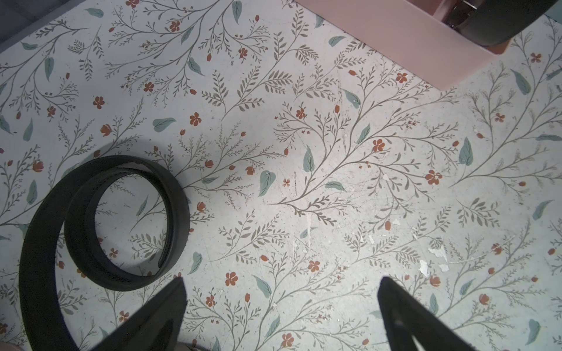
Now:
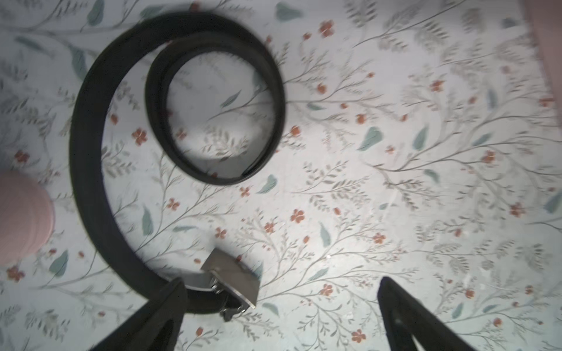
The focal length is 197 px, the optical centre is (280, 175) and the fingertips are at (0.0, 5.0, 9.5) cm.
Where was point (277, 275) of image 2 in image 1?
[235, 344]
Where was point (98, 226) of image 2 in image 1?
out of view
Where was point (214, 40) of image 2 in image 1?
[110, 173]
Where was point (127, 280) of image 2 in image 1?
out of view
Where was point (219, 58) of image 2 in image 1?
[124, 180]
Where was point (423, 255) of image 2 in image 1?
[365, 263]
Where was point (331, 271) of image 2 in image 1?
[283, 318]
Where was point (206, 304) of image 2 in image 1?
out of view
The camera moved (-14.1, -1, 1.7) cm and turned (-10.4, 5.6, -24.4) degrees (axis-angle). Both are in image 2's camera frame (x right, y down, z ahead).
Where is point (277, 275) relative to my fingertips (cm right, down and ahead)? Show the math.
Same point in image 1: (235, 344)
Lens distortion: small
Without the rotation = (235, 344) rotated by (10.4, -5.6, 24.4) degrees = (167, 263)
Shift in x = 167 − 277 = -110 px
Pixels from centre = 167 − 280 = -113 px
Depth = (focal length × move right − pixels from centre × move ahead) / shift = (197 × (-14.1) − (-113) × 1.7) / (-110) = (-2777.7 − (-192.1)) / (-110) = -2585.6 / (-110) = 23.5 cm
Right of the camera ≈ -0.4 cm
Down from the camera ≈ 11.2 cm
Offset = (right, down, depth) − fingertips = (-0.4, 11.2, 23.5) − (0.0, 5.0, 9.5) = (-0.4, 6.2, 14.0) cm
Would the fingertips close on that exact spot? no
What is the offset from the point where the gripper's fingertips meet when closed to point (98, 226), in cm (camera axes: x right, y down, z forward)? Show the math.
Same point in image 1: out of view, so can't triangulate
Estimated depth ≈ 20.6 cm
Right of the camera ≈ -19.1 cm
Down from the camera ≈ 5.1 cm
Offset = (right, down, depth) − fingertips = (-19.1, 5.1, 20.6) − (0.0, 5.0, 9.5) = (-19.1, 0.1, 11.1) cm
Would the fingertips close on that exact spot? no
